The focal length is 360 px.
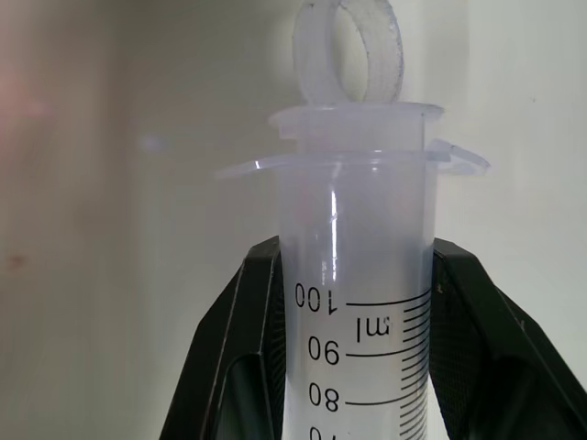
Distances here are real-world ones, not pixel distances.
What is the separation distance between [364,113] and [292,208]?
0.077 ft

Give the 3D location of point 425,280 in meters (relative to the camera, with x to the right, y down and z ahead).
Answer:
(0.029, 0.013, 0.077)

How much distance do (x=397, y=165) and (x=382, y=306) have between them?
0.028 metres

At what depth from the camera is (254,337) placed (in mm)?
63

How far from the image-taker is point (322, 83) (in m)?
0.076

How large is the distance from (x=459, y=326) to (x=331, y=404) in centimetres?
3.1

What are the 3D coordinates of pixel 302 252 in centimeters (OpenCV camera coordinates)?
(0.3, 0.7, 7.6)

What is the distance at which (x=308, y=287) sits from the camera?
0.076 meters

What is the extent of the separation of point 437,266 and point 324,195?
0.029 m

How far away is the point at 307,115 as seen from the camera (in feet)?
0.237

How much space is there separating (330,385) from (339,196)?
40mm

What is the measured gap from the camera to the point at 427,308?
0.078 m

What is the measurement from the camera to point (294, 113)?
0.240ft

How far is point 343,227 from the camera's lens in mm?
72

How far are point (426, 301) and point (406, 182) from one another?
2.6cm

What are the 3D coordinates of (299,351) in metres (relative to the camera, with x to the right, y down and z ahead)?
(0.002, 0.029, 0.079)

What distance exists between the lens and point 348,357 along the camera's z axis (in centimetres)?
7.4

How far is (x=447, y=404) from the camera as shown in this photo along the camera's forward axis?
71mm
